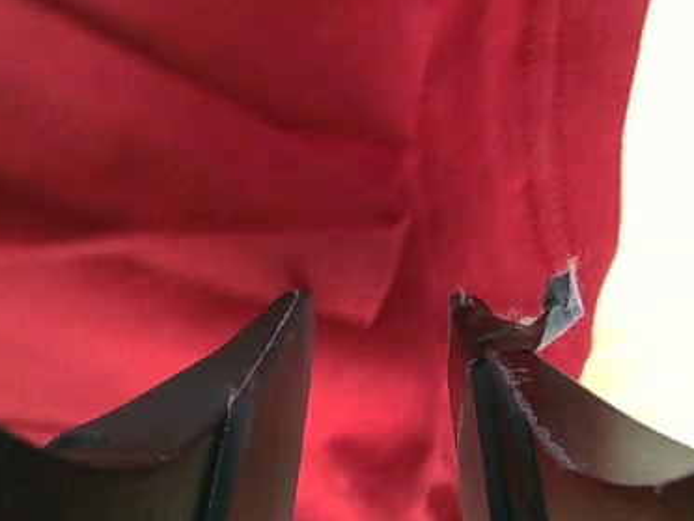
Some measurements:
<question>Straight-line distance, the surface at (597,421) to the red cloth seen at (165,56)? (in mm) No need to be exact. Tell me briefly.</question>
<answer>Roughly 116 mm.</answer>
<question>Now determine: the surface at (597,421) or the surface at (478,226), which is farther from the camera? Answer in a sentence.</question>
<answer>The surface at (478,226) is further.</answer>
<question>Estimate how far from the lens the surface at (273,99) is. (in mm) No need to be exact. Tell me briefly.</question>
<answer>Approximately 160 mm.</answer>
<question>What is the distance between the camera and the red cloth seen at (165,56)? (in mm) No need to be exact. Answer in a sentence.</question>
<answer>I'd estimate 155 mm.</answer>
